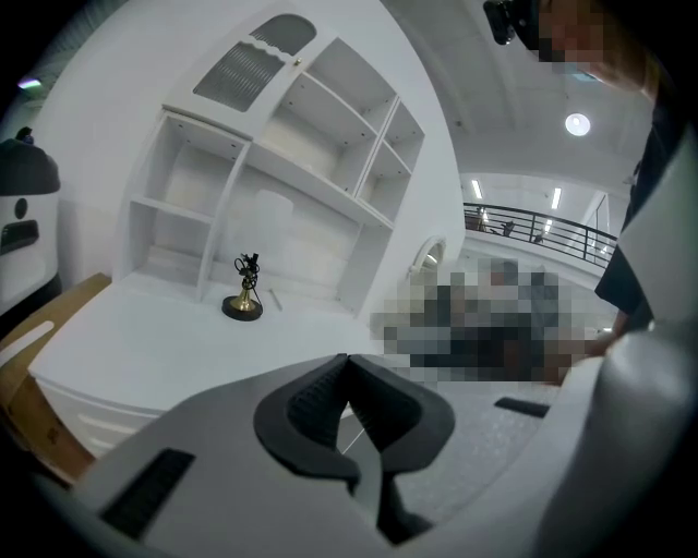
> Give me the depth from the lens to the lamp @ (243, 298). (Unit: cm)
46.8
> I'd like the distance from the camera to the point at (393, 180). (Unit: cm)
82.0
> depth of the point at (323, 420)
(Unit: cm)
7.4
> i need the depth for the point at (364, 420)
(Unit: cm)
8.3
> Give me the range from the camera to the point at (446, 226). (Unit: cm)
163.2
